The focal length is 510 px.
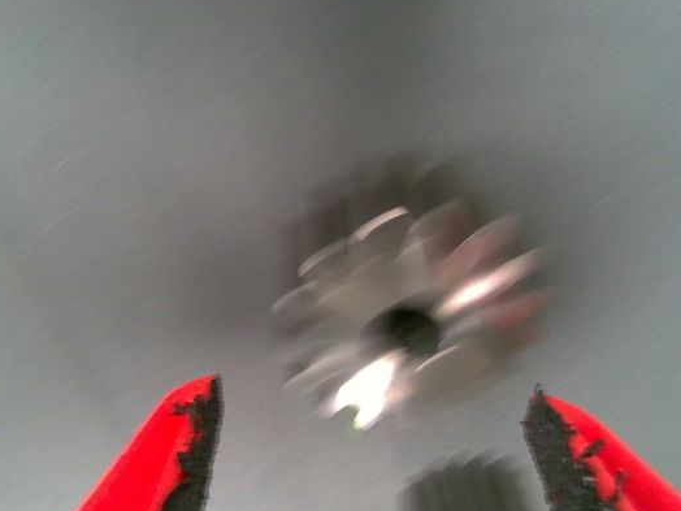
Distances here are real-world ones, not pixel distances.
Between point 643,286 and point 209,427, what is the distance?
116mm

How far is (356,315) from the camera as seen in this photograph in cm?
9.3

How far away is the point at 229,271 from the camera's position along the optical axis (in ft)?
0.398

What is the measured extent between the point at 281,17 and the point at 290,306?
0.053 metres

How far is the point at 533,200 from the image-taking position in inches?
4.62

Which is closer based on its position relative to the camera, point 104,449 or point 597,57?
point 597,57

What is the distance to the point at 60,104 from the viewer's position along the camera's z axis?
9.9 cm

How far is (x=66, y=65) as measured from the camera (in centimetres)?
9.5

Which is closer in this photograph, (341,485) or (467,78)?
(467,78)

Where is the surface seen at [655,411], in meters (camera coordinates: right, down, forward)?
(0.100, 0.050, 0.160)

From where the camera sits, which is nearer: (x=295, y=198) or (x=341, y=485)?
(x=295, y=198)

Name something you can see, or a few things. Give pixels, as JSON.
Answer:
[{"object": "gear", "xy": [410, 315]}]

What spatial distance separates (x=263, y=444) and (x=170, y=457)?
0.305 feet

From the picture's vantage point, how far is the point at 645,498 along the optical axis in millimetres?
65

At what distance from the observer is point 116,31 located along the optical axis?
9.3 centimetres

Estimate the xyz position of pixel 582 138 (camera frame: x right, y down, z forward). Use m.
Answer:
(0.052, -0.025, 0.111)

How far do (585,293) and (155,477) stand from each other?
114 millimetres

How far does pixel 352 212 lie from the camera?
0.115 metres
